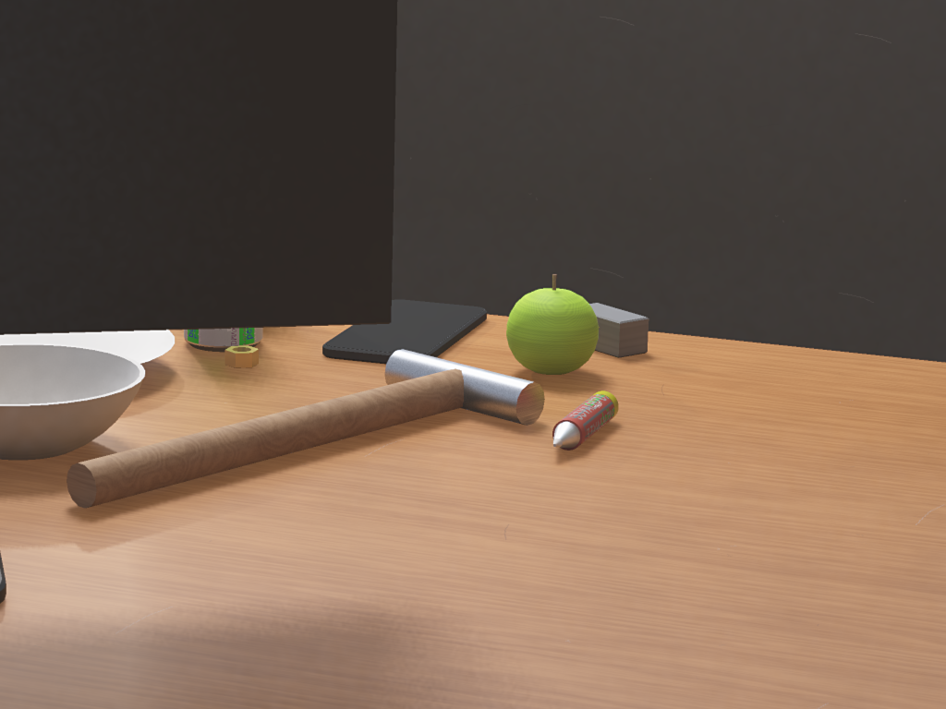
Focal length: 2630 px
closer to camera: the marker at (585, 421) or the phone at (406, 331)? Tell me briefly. The marker is closest.
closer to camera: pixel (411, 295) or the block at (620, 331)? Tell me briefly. The block at (620, 331) is closest.
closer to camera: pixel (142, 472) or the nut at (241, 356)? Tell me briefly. Pixel (142, 472) is closest.
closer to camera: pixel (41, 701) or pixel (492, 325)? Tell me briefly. Pixel (41, 701) is closest.
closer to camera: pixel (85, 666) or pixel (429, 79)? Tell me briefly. Pixel (85, 666) is closest.
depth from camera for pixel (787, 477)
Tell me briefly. Pixel (787, 477) sits about 151cm away.
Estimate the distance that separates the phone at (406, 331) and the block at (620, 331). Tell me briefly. Just about 15cm.
